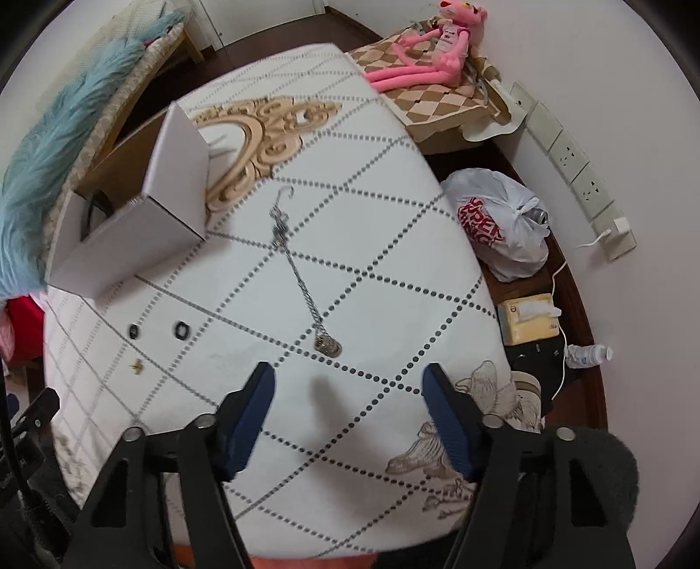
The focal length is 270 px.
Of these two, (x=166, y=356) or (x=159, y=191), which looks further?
(x=166, y=356)

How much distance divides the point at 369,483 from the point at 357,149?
0.24 m

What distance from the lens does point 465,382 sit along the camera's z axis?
5.48 inches

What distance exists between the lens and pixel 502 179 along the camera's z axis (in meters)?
0.49

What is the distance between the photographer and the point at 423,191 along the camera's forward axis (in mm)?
174

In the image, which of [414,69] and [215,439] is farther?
[414,69]

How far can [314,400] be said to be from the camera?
0.491ft

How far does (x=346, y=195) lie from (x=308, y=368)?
11.9 cm

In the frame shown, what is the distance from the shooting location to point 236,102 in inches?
9.51

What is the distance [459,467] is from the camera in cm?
6.6

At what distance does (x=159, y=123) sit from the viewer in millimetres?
164

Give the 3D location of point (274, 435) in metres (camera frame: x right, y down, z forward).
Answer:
(-0.045, 0.085, 0.147)

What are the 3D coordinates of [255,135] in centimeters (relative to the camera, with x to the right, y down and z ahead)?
(-8.9, -15.7, 21.6)

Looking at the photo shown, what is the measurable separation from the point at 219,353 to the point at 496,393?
0.579 feet

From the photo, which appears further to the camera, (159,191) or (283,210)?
(283,210)

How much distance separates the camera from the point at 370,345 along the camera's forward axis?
6.04 inches

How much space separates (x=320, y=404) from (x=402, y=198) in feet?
0.47

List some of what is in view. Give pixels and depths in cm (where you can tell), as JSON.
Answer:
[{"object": "pink plush toy", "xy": [437, 47]}, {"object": "white cardboard box", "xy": [144, 218], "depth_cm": 13.8}, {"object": "silver pendant necklace", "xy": [327, 345]}, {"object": "white plastic bag", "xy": [498, 223], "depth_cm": 42.7}, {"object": "tissue box", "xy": [532, 324], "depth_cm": 46.3}]
